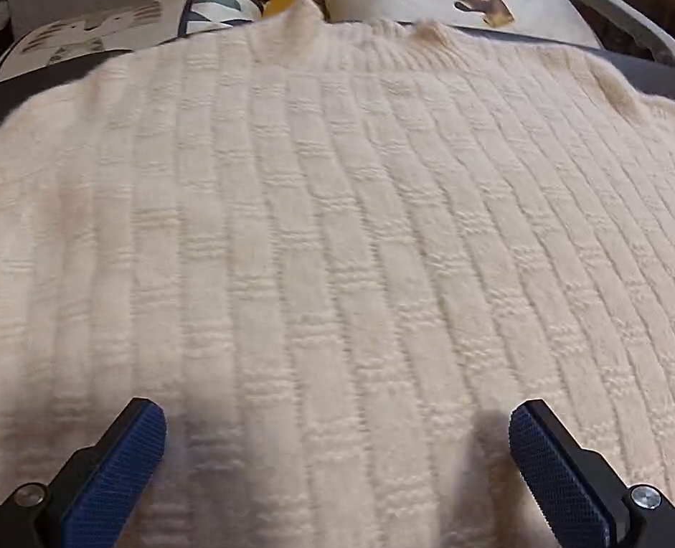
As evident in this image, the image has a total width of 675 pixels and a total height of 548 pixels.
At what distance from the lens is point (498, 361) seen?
13.1cm

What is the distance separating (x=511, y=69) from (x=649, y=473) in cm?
25.7

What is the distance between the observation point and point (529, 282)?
0.151 m

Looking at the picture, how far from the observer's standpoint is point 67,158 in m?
0.188

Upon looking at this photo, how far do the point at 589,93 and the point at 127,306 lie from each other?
1.006ft

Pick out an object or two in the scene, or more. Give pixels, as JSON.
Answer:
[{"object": "cream cable-knit sweater", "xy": [337, 230]}]

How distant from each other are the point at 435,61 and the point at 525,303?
0.589 feet

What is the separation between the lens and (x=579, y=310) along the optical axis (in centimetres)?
14.4

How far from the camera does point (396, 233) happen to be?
0.163 meters

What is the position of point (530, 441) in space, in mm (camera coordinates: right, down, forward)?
(48, 42, 98)

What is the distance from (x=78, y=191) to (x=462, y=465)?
18.6cm

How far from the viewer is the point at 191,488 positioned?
0.103 metres

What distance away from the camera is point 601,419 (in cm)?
11.8

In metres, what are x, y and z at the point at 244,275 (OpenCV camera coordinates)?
(-0.031, 0.000, 0.148)

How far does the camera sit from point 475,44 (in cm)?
27.2

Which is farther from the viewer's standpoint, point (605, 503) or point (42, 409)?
point (42, 409)

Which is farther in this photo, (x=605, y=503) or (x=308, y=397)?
(x=308, y=397)

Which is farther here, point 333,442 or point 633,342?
point 633,342
